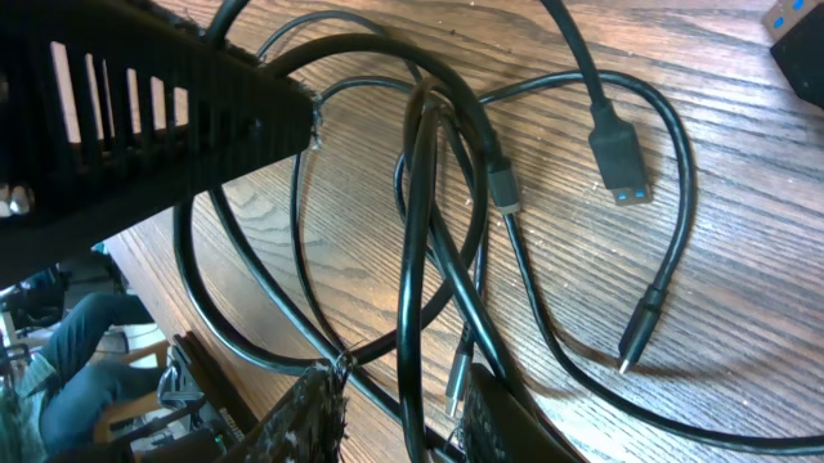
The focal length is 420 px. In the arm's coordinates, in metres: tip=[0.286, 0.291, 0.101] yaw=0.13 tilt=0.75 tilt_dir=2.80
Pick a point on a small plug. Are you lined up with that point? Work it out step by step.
Small plug: pixel (639, 329)
Going straight down, the gripper lands at: (574, 289)
Offset right in the picture ~ 0.027 m
Offset up in the picture ~ -0.010 m
Picture right, in the arm's axes = (cos(yaw), sin(yaw)) = (cos(0.13), sin(0.13)) = (0.992, 0.130)
Picture up, in the arm's axes = (-sin(yaw), cos(yaw)) = (-0.130, 0.992)
Move = offset right * picture right + offset up * picture up = 0.027 * (0.992, 0.130) + (-0.010) * (-0.130, 0.992) = (0.028, -0.006) m
Goal = tip + move = (0.286, 0.291) + (0.028, -0.006) = (0.314, 0.285) m
Distance to move = sqrt(0.028**2 + (-0.006)**2) = 0.029 m
Lined up (within 0.02 m)? 0.029 >= 0.02, so no
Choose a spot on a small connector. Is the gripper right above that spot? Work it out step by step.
Small connector: pixel (613, 136)
Going straight down, the gripper lands at: (574, 289)
Offset right in the picture ~ 0.019 m
Offset up in the picture ~ 0.061 m
Picture right, in the arm's axes = (cos(yaw), sin(yaw)) = (cos(0.13), sin(0.13)) = (0.992, 0.130)
Picture up, in the arm's axes = (-sin(yaw), cos(yaw)) = (-0.130, 0.992)
Move = offset right * picture right + offset up * picture up = 0.019 * (0.992, 0.130) + 0.061 * (-0.130, 0.992) = (0.011, 0.063) m
Goal = tip + move = (0.286, 0.291) + (0.011, 0.063) = (0.297, 0.354) m
Distance to move = sqrt(0.011**2 + 0.063**2) = 0.064 m
Lined up (within 0.02 m)? 0.064 >= 0.02, so no
